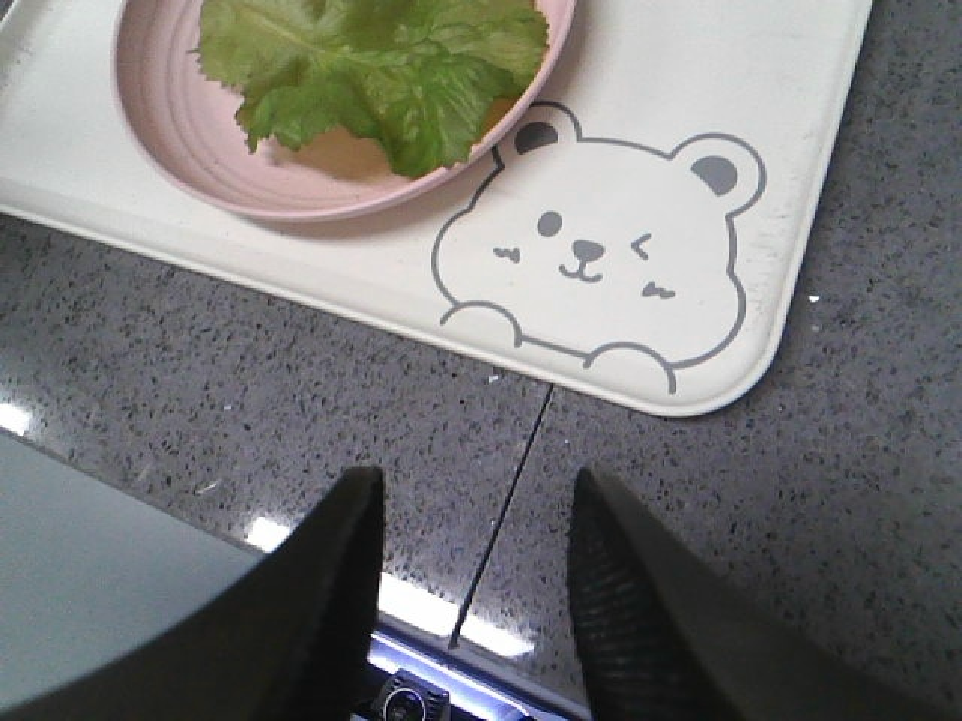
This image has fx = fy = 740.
The fingertips will meet the tray at column 612, row 259 after a gripper-frame move of 49mm to the right, 1mm up and 156mm forward.
I need to move sideways to line up with the round pink plate at column 178, row 113, and the move is 128mm to the left.
Only counting the approach direction, the round pink plate at column 178, row 113 is forward of the fingertip plane by 234mm.
